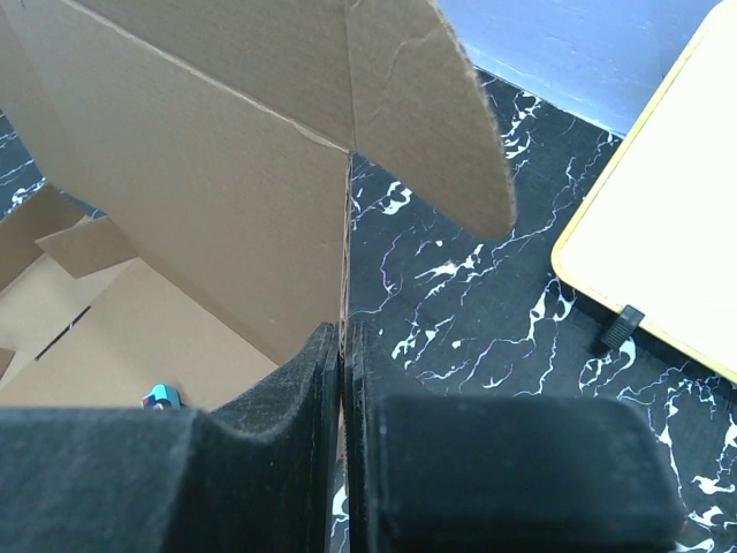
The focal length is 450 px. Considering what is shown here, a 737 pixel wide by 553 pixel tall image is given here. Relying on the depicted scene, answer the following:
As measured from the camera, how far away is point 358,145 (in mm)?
120

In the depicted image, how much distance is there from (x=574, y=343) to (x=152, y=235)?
31.3 cm

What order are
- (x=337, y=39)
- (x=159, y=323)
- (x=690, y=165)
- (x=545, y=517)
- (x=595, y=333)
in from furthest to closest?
(x=159, y=323) → (x=595, y=333) → (x=690, y=165) → (x=337, y=39) → (x=545, y=517)

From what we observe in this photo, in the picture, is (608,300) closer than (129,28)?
No

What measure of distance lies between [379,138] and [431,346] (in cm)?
25.3

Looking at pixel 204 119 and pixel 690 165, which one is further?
pixel 690 165

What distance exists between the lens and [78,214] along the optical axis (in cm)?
42.6

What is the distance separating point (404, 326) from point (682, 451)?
0.203m

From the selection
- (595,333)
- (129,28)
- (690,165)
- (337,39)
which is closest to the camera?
(337,39)

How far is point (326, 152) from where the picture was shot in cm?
13.2

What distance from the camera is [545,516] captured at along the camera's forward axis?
30 mm

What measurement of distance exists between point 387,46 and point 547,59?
1.368ft

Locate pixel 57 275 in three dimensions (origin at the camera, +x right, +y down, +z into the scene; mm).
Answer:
(-287, -4, 412)

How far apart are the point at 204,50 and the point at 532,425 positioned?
15.3 cm

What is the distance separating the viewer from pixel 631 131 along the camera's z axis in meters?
0.309

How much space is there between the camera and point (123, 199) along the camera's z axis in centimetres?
29.6

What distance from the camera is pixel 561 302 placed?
0.351 m

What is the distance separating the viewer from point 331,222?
0.502 ft

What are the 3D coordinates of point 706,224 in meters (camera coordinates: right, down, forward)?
(0.218, -0.037, 0.290)

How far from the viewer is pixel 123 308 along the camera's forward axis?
39.1cm

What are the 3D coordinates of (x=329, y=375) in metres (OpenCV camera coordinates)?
(-0.009, 0.021, 0.102)

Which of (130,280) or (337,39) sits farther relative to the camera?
(130,280)
